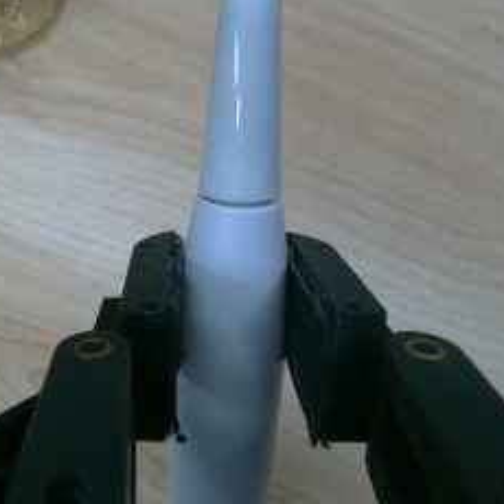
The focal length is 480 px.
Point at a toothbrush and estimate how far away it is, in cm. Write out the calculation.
Pixel: (235, 307)
Opposite edges: (187, 238), (285, 244)
Size in pixels = √((285 − 187)² + (244 − 238)²) = 98 px
Physical size ≈ 1.9 cm
Depth = focal length × physical size ÷ size in pixels = 480 × 1.9 ÷ 98 = 9.3 cm
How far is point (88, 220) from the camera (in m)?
0.206
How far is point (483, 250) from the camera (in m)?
0.187
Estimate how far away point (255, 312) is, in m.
0.090
